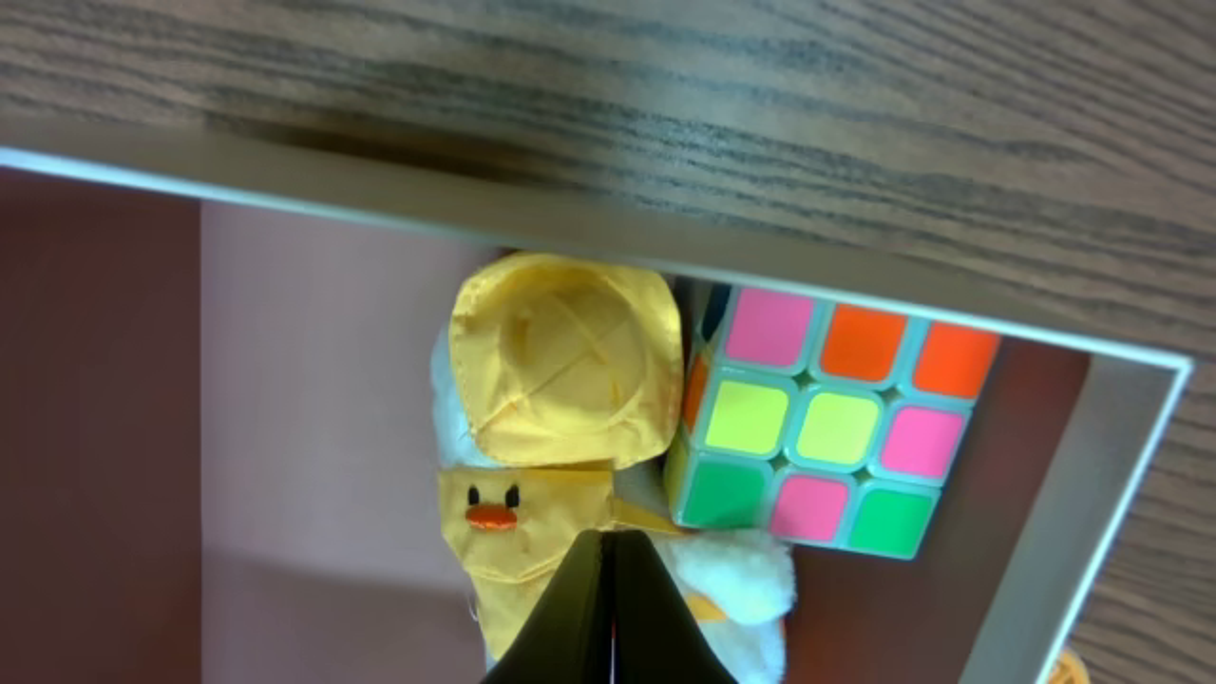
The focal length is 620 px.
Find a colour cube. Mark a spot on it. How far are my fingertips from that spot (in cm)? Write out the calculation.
Where the fingertips would meet: at (601, 566), depth: about 9.5 cm
Colour cube: at (833, 388), depth: about 12.4 cm
Forward = object depth - fingertip depth = 12.4 - 9.5 = 2.9 cm
Right of the fingertips: about 4.7 cm
Down from the fingertips: about -2.5 cm
Total distance = sqrt(forward^2 + right^2 + down^2) = sqrt(2.9^2 + 4.7^2 + (-2.5)^2) = 6.1 cm
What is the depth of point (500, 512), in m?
0.13
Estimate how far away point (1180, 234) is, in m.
0.18
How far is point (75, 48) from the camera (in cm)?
15.2
